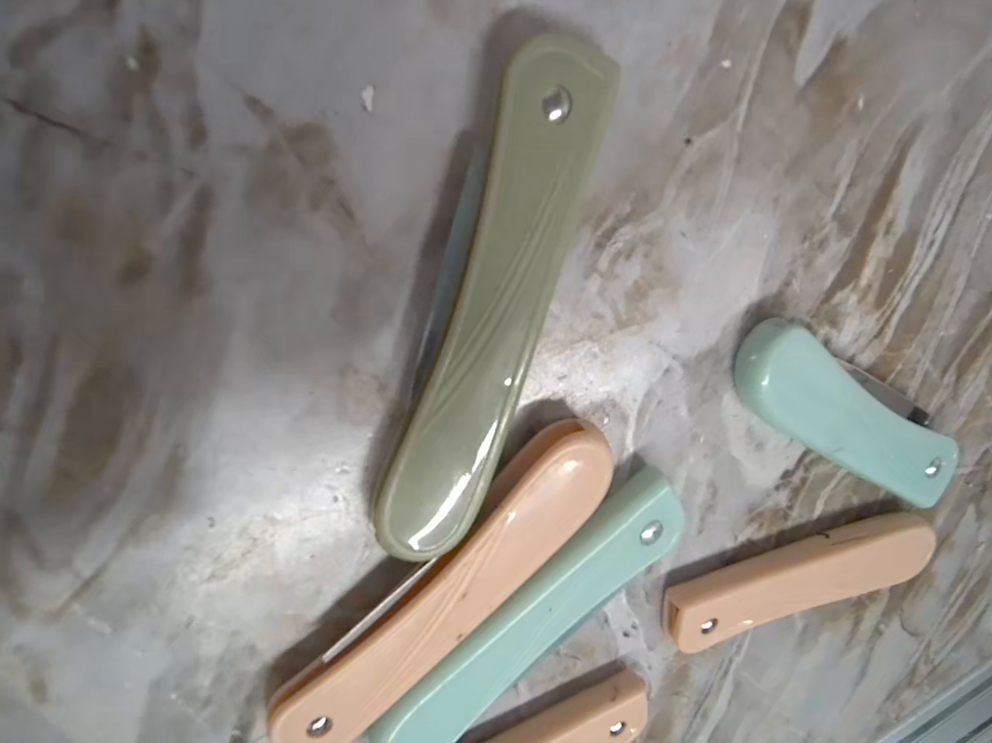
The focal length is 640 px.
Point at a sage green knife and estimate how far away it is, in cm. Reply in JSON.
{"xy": [561, 81], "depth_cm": 11.4}
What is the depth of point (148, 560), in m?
0.125
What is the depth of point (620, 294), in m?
0.142
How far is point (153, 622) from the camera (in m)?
0.130
